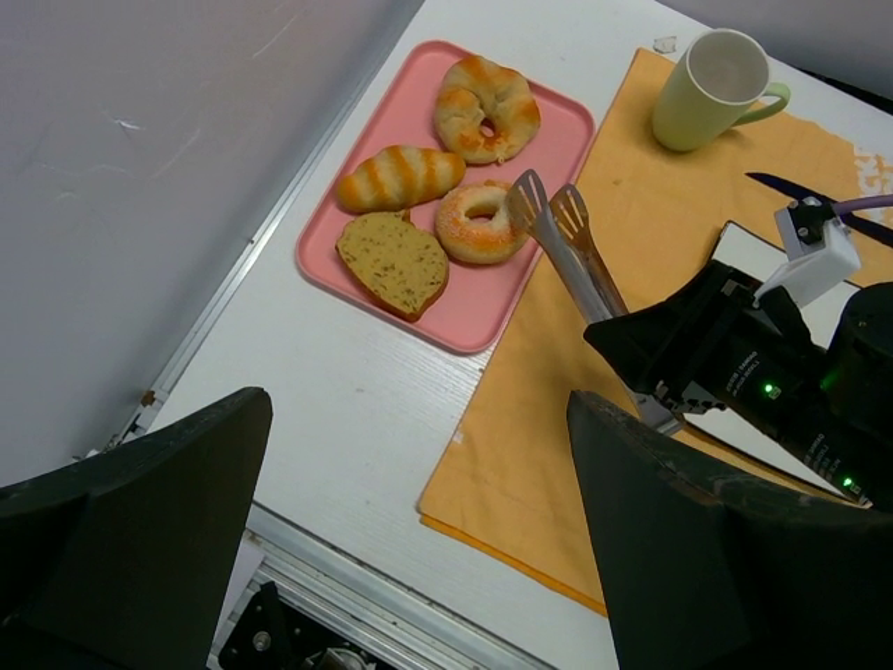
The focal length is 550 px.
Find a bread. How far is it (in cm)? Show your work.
Location: (398, 261)
Opposite edges: (354, 219), (435, 300)
Span in pixels = √((435 − 354)² + (300 − 219)²) = 115 px
Physical span ≈ 11.2 cm
Depth = focal length × physical span / span in pixels = 550 × 11.2 / 115 = 53.6 cm
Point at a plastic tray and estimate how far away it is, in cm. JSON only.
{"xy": [469, 314], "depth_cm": 54.5}
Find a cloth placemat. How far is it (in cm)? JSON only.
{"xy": [504, 492], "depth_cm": 50.9}
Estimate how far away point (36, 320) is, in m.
0.377
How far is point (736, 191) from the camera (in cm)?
58.6
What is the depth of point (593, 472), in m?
0.129
